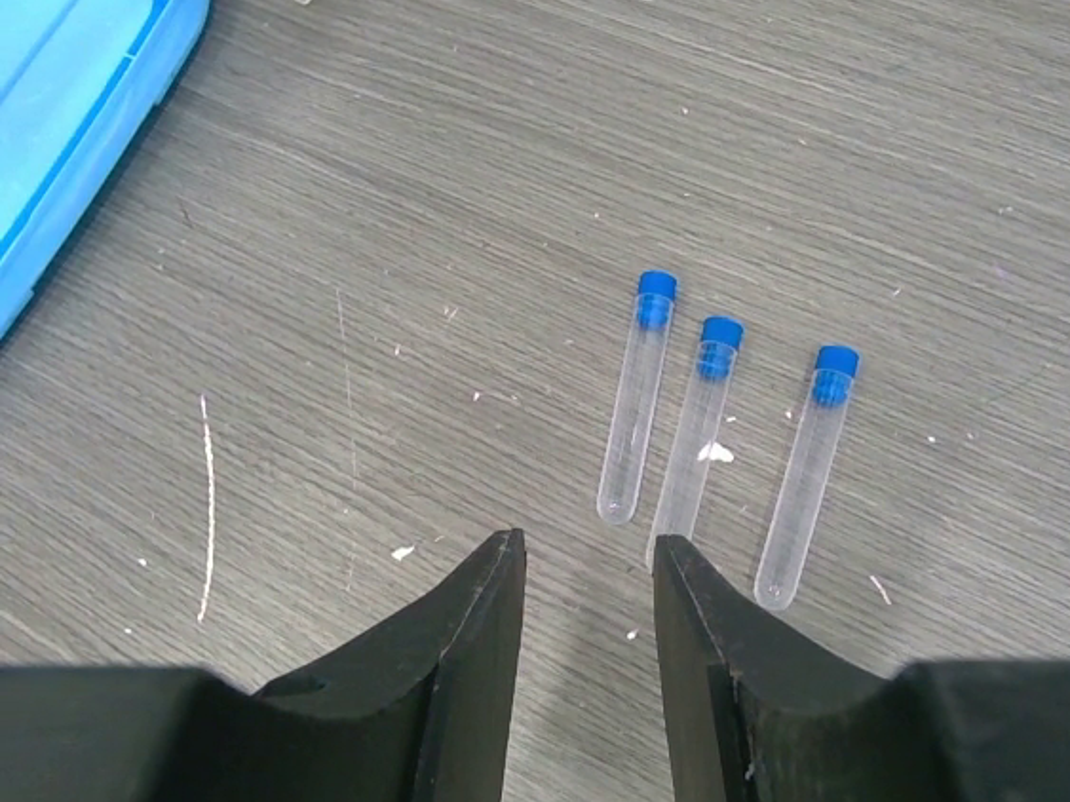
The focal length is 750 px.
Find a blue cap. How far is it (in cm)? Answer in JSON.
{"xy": [719, 329], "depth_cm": 23.8}
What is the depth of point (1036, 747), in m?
0.033
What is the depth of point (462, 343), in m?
0.260
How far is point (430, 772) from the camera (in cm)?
6.7
